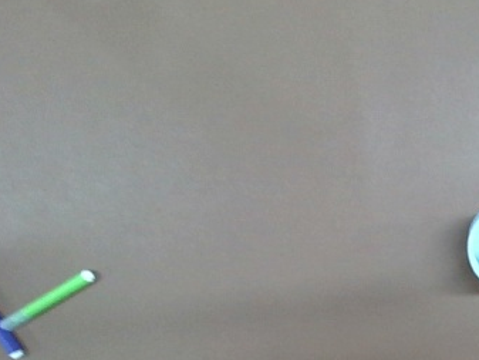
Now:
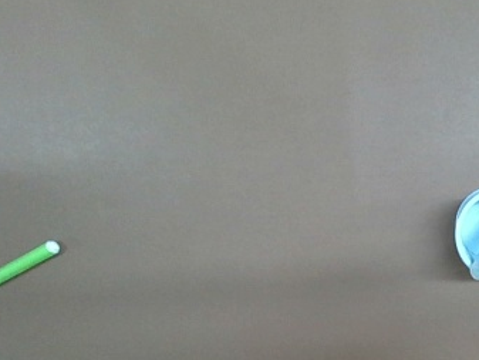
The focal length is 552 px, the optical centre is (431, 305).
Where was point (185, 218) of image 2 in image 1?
[210, 244]
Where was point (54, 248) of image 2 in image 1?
[89, 277]
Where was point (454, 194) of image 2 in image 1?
[465, 211]
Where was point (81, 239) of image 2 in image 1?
[114, 268]
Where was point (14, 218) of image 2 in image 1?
[52, 250]
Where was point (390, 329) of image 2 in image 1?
[408, 344]
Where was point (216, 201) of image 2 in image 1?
[239, 226]
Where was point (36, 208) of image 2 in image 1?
[71, 240]
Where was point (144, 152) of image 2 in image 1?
[170, 183]
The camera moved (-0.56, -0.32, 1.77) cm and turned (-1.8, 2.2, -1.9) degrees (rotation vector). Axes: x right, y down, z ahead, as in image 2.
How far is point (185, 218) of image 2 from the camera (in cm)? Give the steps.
Same point in image 1: (210, 244)
Lens distortion: small
Without the rotation = (210, 244) rotated by (1.8, -2.2, 1.9) degrees = (187, 217)
Disparity in x = 187 - 185 = 2 px, too small to triangulate
Estimated depth ~ 61.2 cm
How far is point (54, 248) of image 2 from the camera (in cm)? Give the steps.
Same point in image 1: (89, 277)
Lens distortion: small
Without the rotation = (89, 277) rotated by (1.8, -2.2, 1.9) degrees = (60, 247)
Disparity in x = 60 - 54 = 6 px, too small to triangulate
Estimated depth ~ 61.0 cm
